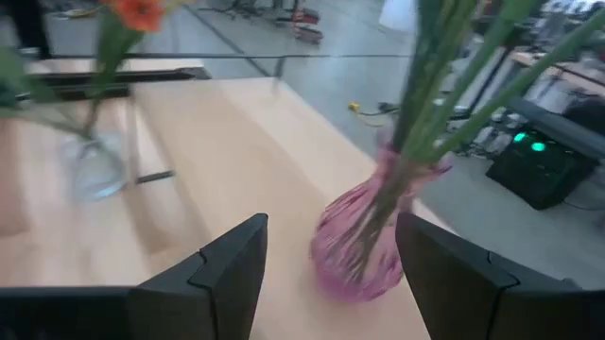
**Must the end effector translate rightward to align with the pink vase @ column 364, row 240?**
Yes.

**How far back from the lens is the pink vase @ column 364, row 240, in mm? Digits only.**
168

